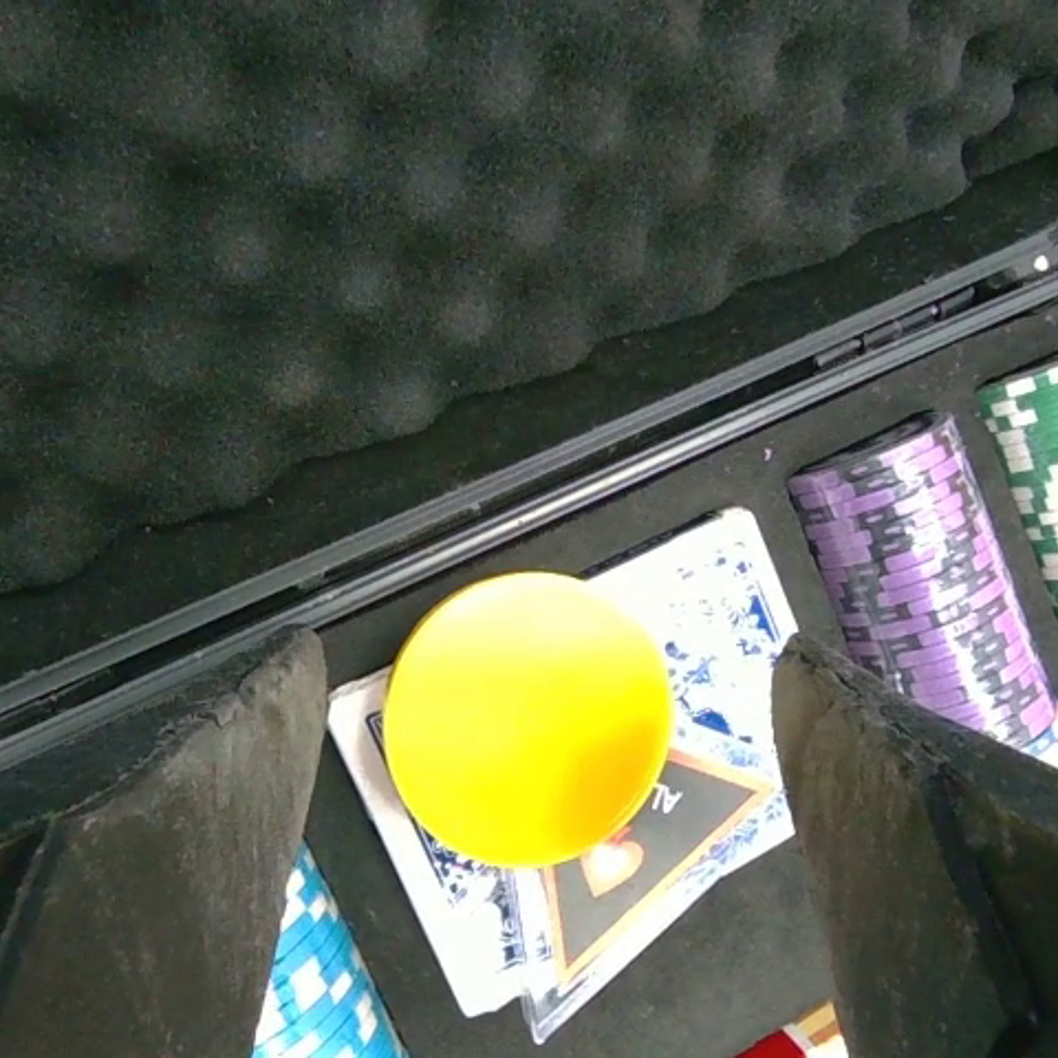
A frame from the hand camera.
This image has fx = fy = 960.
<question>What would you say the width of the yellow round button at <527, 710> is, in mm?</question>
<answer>49 mm</answer>
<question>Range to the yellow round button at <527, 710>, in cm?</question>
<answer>16.1 cm</answer>
